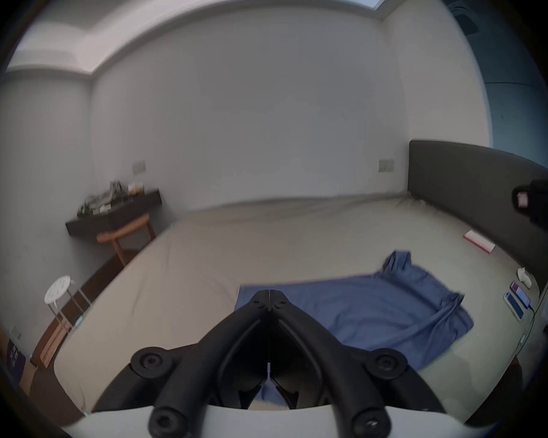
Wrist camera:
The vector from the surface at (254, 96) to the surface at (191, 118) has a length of 20.1 inches.
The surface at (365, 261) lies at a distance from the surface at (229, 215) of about 34.8 inches.
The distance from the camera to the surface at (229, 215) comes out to 45.1 inches.
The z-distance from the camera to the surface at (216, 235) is 34.9 inches.
